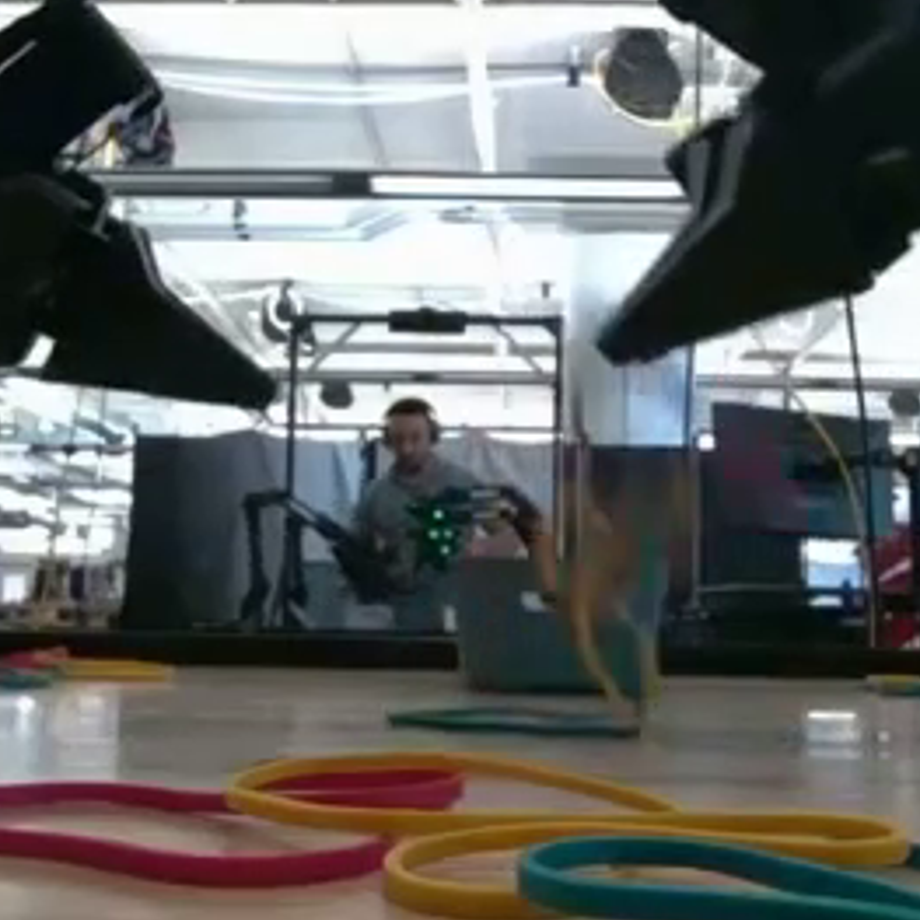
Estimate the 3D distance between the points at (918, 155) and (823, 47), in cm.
7.4
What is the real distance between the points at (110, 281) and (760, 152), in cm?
20.8
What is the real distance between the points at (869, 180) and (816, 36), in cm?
4.9
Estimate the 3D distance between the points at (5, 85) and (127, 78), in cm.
3.8
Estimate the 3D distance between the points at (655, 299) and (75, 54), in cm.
20.2
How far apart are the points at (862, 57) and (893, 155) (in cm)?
3.6
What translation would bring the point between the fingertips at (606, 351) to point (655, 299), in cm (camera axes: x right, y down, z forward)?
1.3, -1.4, -1.4
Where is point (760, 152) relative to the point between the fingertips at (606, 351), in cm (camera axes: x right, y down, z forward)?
4.0, -5.1, -3.6
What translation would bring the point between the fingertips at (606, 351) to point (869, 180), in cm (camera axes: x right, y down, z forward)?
6.7, -4.1, -4.5
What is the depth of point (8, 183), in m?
0.304
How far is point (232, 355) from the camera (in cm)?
39.7
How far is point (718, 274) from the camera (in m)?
0.339
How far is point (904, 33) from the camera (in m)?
0.260
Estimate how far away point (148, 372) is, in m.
0.385
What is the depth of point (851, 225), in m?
0.319
